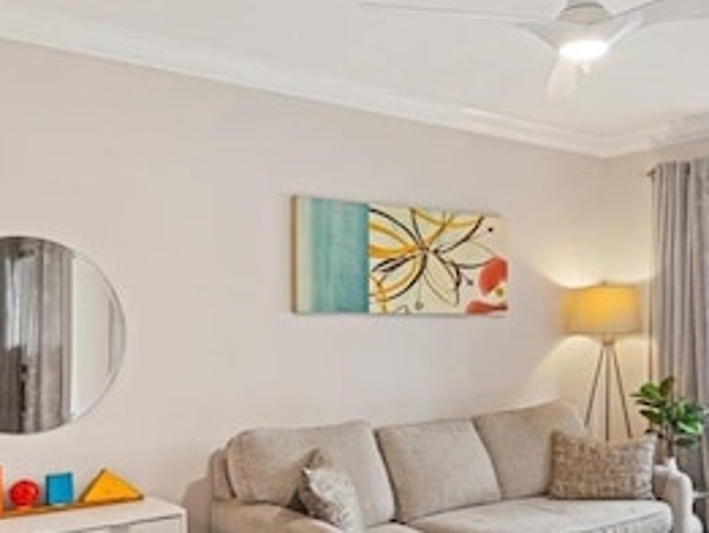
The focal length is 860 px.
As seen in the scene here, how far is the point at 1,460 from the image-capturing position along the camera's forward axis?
332cm

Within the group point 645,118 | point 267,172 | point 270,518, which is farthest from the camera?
point 645,118

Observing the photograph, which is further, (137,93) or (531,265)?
(531,265)

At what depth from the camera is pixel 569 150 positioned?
5235 mm

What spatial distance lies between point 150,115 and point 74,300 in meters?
0.83

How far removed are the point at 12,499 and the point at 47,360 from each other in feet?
1.76

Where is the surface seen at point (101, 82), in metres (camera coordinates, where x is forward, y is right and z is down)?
(3.64, -0.99, -0.72)

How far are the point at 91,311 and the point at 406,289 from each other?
159 cm

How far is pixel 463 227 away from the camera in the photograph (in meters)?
4.69

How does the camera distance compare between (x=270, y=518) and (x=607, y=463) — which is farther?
(x=607, y=463)

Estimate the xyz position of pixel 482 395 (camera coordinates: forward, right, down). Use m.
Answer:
(4.76, 0.72, 0.73)

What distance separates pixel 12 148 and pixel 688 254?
3.44 m

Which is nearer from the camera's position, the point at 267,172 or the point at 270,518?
the point at 270,518

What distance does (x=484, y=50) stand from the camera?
370 cm

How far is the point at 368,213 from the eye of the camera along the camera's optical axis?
4.31m

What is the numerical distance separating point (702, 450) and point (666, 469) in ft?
1.44

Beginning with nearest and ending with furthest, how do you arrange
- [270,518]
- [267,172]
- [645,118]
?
[270,518], [267,172], [645,118]

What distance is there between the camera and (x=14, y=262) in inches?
134

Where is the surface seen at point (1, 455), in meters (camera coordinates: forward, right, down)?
(3.32, -1.31, 0.72)

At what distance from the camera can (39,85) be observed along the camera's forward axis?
3.50 metres

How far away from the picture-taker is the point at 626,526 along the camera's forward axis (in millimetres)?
3814

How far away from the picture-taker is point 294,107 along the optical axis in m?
4.15

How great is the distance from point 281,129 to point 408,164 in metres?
0.76
